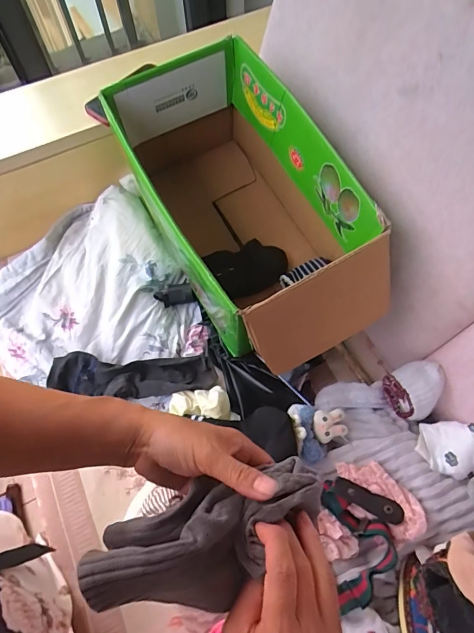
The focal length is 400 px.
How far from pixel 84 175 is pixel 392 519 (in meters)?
0.774

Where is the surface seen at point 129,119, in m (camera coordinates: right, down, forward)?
(-0.175, -0.323, 0.662)

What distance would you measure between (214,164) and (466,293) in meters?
0.525

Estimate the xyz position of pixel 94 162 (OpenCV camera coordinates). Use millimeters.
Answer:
(-269, -291, 765)

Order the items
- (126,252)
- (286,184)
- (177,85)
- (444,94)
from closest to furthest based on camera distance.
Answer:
1. (444,94)
2. (177,85)
3. (126,252)
4. (286,184)

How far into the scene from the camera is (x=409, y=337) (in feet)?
2.120

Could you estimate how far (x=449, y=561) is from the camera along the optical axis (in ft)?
1.329

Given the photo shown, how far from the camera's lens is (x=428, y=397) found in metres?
0.580

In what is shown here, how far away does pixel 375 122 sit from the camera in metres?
0.567

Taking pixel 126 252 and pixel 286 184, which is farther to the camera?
pixel 286 184

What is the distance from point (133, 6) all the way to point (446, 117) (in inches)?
68.81

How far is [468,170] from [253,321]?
1.033 feet

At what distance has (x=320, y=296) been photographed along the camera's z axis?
53.4 cm

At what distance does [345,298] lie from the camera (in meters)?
0.545

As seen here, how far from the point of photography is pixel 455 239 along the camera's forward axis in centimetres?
51.6

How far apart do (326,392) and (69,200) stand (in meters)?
0.612

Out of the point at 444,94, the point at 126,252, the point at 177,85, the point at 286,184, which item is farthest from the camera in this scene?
the point at 286,184

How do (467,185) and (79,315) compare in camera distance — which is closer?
(467,185)

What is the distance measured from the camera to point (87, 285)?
743 millimetres

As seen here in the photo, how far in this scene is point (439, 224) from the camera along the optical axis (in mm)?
531

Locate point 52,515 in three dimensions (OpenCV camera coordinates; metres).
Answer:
(-0.287, 0.310, 0.630)

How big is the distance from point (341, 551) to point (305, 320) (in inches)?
12.21

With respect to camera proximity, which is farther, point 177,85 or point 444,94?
point 177,85
